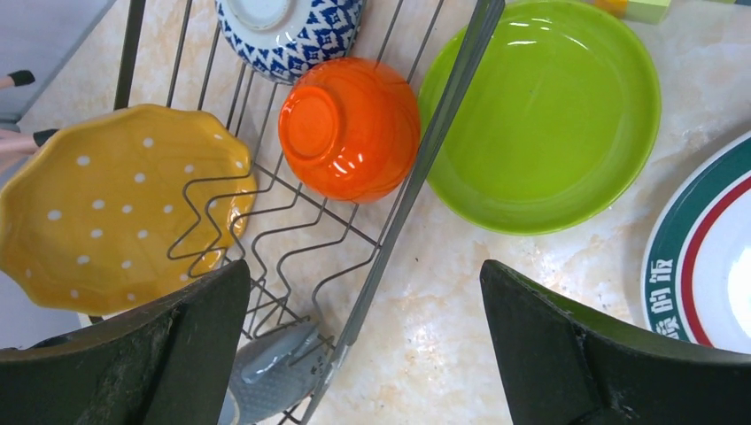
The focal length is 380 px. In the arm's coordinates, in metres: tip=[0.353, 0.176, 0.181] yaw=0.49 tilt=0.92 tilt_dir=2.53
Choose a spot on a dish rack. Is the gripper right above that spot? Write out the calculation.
Dish rack: pixel (313, 221)
Where the gripper would land: (479, 228)
Gap right in the image ≈ -0.154 m
Gap up in the image ≈ -0.003 m
Image right, in the arm's axes = (cos(yaw), sin(yaw)) = (cos(0.49), sin(0.49)) = (0.882, 0.471)
Image up, in the arm's axes = (-sin(yaw), cos(yaw)) = (-0.471, 0.882)
Move = gap right × image right + gap up × image up = -0.154 × (0.882, 0.471) + (-0.003) × (-0.471, 0.882) = (-0.134, -0.075) m
Goal = tip + move = (0.353, 0.176) + (-0.134, -0.075) = (0.219, 0.101) m
Length of the move = √((-0.134)² + (-0.075)²) = 0.154 m
Lined up (within 0.02 m)? 0.154 ≥ 0.02, so no
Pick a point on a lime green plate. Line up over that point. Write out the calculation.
Lime green plate: pixel (545, 150)
Where the gripper would land: (479, 228)
Gap right in the image ≈ 0.046 m
Gap up in the image ≈ 0.056 m
Image right, in the arm's axes = (cos(yaw), sin(yaw)) = (cos(0.49), sin(0.49)) = (0.882, 0.471)
Image up, in the arm's axes = (-sin(yaw), cos(yaw)) = (-0.471, 0.882)
Move = gap right × image right + gap up × image up = 0.046 × (0.882, 0.471) + 0.056 × (-0.471, 0.882) = (0.014, 0.071) m
Goal = tip + move = (0.353, 0.176) + (0.014, 0.071) = (0.367, 0.247) m
Length of the move = √(0.014² + 0.071²) = 0.072 m
Already lined up (within 0.02 m)? 0.072 ≥ 0.02, so no
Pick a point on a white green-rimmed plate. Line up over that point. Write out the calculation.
White green-rimmed plate: pixel (697, 257)
Where the gripper would land: (479, 228)
Gap right in the image ≈ 0.130 m
Gap up in the image ≈ -0.008 m
Image right, in the arm's axes = (cos(yaw), sin(yaw)) = (cos(0.49), sin(0.49)) = (0.882, 0.471)
Image up, in the arm's axes = (-sin(yaw), cos(yaw)) = (-0.471, 0.882)
Move = gap right × image right + gap up × image up = 0.130 × (0.882, 0.471) + (-0.008) × (-0.471, 0.882) = (0.118, 0.054) m
Goal = tip + move = (0.353, 0.176) + (0.118, 0.054) = (0.471, 0.230) m
Length of the move = √(0.118² + 0.054²) = 0.130 m
Already lined up (within 0.02 m)? 0.130 ≥ 0.02, so no
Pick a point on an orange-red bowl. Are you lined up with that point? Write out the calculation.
Orange-red bowl: pixel (348, 115)
Where the gripper would land: (479, 228)
Gap right in the image ≈ -0.064 m
Gap up in the image ≈ 0.076 m
Image right, in the arm's axes = (cos(yaw), sin(yaw)) = (cos(0.49), sin(0.49)) = (0.882, 0.471)
Image up, in the arm's axes = (-sin(yaw), cos(yaw)) = (-0.471, 0.882)
Move = gap right × image right + gap up × image up = -0.064 × (0.882, 0.471) + 0.076 × (-0.471, 0.882) = (-0.092, 0.037) m
Goal = tip + move = (0.353, 0.176) + (-0.092, 0.037) = (0.261, 0.213) m
Length of the move = √((-0.092)² + 0.037²) = 0.099 m
Lined up (within 0.02 m)? 0.099 ≥ 0.02, so no
